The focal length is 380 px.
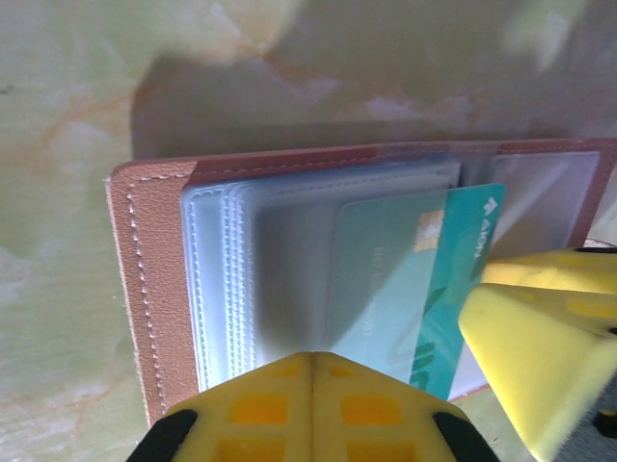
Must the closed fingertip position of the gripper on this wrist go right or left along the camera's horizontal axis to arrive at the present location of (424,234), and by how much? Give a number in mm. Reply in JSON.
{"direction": "right", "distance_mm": 29}

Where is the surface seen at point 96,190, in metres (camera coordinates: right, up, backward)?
(-0.040, 0.008, -0.071)

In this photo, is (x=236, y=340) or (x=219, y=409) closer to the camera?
(x=219, y=409)

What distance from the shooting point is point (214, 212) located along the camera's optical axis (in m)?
0.072

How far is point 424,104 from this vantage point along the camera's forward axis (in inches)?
3.85

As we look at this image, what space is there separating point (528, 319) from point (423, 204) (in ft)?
0.121

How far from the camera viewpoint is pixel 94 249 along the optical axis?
0.075 m

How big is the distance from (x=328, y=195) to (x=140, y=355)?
5.5cm

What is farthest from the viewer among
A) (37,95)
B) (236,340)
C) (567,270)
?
(567,270)

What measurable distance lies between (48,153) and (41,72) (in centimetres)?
1.3

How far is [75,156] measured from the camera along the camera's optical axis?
0.221 feet

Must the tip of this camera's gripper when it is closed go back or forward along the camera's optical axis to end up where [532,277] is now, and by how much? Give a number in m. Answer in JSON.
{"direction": "forward", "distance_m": 0.021}

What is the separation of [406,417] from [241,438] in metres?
0.027

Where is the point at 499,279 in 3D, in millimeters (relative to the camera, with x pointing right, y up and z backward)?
(61, -16, -120)

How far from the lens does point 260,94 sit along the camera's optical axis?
78 millimetres

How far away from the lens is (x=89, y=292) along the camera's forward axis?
0.256 ft

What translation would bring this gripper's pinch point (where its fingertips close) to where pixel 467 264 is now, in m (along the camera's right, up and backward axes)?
(0.045, 0.020, -0.015)

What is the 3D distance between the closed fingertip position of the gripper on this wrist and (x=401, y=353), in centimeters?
3.2

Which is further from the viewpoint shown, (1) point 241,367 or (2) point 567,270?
(2) point 567,270

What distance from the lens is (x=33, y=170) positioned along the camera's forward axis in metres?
0.065

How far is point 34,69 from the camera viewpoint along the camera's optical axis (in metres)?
0.060

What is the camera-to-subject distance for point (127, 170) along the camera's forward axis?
6.7 centimetres

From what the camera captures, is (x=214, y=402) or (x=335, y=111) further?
(x=335, y=111)

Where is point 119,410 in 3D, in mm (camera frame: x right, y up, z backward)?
(-47, -45, -93)

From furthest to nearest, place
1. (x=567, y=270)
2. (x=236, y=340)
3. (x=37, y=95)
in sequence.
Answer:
(x=567, y=270), (x=236, y=340), (x=37, y=95)

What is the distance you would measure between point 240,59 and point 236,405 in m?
0.065

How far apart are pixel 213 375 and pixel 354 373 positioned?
0.034 m
